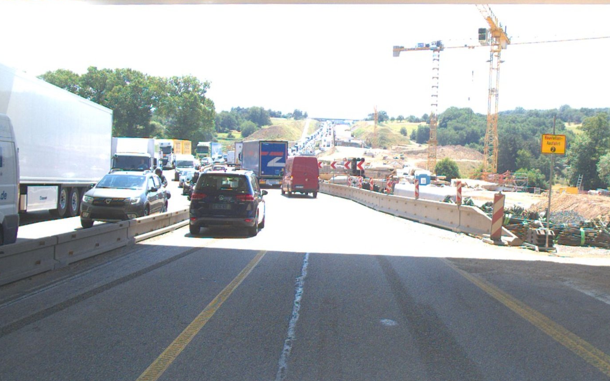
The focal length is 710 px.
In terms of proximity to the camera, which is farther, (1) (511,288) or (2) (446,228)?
(2) (446,228)

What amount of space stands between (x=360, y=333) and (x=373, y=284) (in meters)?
3.39

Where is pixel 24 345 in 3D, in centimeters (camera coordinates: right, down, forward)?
(-253, 133, 669)

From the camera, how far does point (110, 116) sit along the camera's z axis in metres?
29.4

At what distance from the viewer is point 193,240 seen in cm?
1788

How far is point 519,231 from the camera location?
1864cm

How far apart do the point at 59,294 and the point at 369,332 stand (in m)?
4.38

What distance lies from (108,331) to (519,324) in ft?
14.0

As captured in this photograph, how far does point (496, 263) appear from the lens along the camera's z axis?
1339 cm

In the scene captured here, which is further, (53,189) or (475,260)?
(53,189)

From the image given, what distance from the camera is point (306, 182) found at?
46768 millimetres

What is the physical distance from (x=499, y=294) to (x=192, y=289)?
4232mm

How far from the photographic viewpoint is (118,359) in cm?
617

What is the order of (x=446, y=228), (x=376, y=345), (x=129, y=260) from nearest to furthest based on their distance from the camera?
(x=376, y=345), (x=129, y=260), (x=446, y=228)

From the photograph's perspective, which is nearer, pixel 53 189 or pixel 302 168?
pixel 53 189

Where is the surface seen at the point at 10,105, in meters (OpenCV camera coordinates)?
(-7.51, -2.08, 18.90)

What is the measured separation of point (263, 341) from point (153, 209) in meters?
14.8

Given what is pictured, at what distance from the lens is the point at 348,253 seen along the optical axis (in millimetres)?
15137

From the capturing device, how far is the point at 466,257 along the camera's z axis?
14.3 meters

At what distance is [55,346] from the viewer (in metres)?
6.61

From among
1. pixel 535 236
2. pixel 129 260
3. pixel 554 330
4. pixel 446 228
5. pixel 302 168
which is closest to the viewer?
pixel 554 330

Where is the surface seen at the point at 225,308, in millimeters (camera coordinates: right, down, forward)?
(-934, 1338, 8634)

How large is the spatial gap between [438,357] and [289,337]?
1573mm
